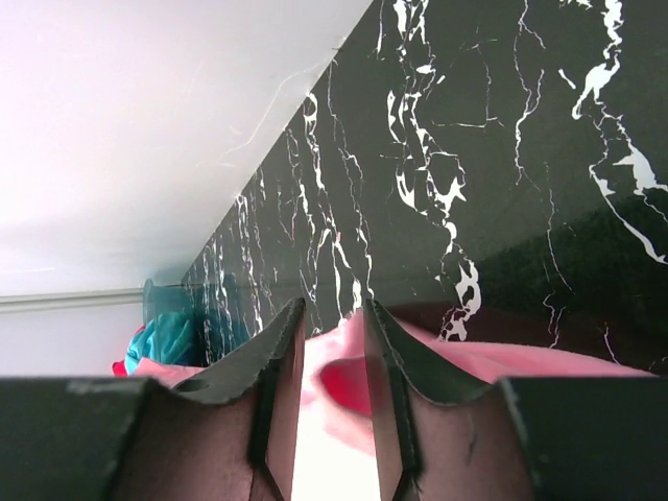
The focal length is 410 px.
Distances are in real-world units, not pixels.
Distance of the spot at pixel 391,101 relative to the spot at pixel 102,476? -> 26.2 cm
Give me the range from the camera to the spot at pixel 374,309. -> 13.0 cm
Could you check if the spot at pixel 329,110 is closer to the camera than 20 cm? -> no
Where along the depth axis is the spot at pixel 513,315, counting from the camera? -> 18.7 cm
